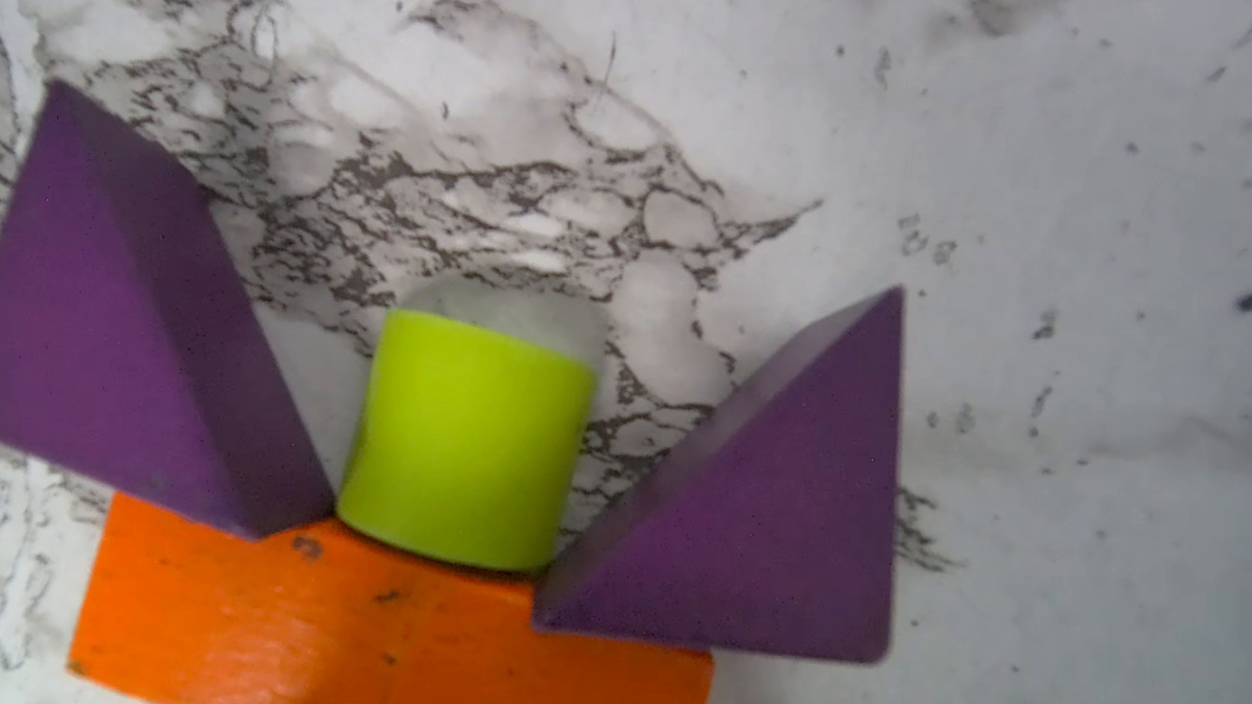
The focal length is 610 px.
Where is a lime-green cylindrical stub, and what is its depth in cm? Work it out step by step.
Pixel: (469, 444)
Edge pixels: (363, 418), (572, 471)
Size in pixels = √((572 − 363)² + (471 − 418)²) = 216 px
Real size ≈ 3.1 cm
Depth = focal length × real size ÷ size in pixels = 610 × 3.1 ÷ 216 = 8.8 cm
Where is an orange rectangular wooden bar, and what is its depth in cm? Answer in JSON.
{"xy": [387, 680], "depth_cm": 8.5}
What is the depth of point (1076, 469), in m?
0.097
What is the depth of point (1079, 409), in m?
0.097
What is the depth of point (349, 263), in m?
0.101
